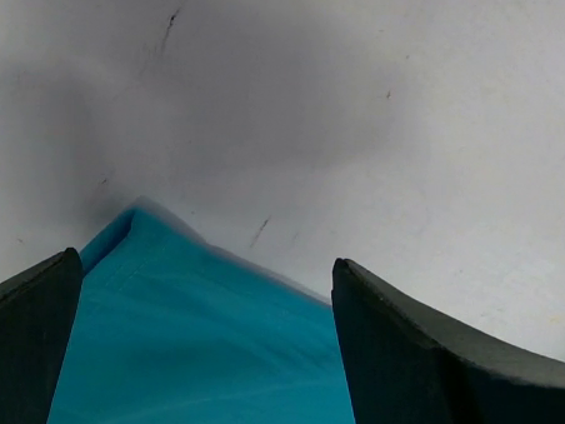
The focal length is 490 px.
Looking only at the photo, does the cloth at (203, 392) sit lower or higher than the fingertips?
lower
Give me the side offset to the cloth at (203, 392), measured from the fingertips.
0.5 cm left
